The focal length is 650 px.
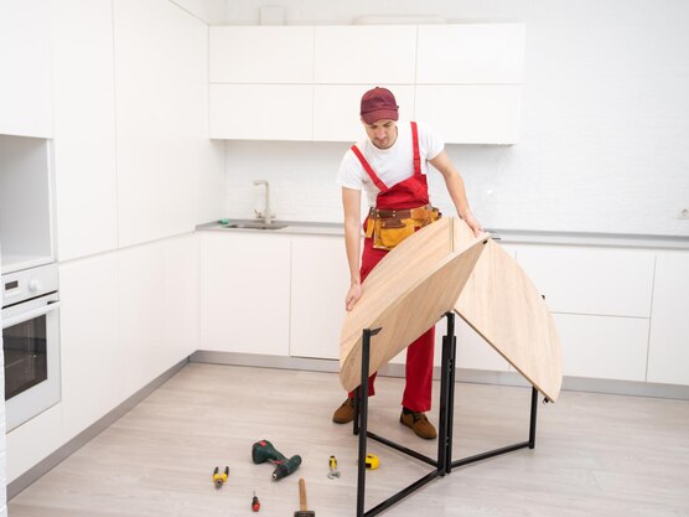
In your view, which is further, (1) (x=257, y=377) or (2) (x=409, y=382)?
(1) (x=257, y=377)

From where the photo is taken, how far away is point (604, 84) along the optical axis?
4.23 m

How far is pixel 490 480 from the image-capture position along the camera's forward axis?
275 cm

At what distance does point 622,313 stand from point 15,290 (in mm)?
3201

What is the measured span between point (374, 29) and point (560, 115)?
1.36 metres

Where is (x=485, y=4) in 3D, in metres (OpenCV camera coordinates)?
(0.93, -1.68, 4.30)

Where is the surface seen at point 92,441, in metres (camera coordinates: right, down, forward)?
(-1.18, 0.86, 3.03)

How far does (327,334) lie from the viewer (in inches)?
162

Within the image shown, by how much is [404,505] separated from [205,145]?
2.71m

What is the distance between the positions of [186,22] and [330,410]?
2438 millimetres

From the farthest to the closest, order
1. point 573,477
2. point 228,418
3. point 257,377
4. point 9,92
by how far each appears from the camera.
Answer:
point 257,377, point 228,418, point 573,477, point 9,92

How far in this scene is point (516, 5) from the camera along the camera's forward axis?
4267mm

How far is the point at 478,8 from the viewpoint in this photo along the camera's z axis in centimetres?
431

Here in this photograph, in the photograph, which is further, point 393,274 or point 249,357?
point 249,357

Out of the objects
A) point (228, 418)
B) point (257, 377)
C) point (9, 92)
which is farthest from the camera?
point (257, 377)

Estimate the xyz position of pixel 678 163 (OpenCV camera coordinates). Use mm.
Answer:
(2163, -618, 4212)

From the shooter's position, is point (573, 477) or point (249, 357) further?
point (249, 357)

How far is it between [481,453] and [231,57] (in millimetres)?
2896

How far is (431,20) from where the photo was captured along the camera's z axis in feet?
13.9

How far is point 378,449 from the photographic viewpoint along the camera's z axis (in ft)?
9.97

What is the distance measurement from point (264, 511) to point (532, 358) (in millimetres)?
1168

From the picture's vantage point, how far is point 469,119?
408 cm

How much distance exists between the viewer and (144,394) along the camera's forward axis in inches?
142
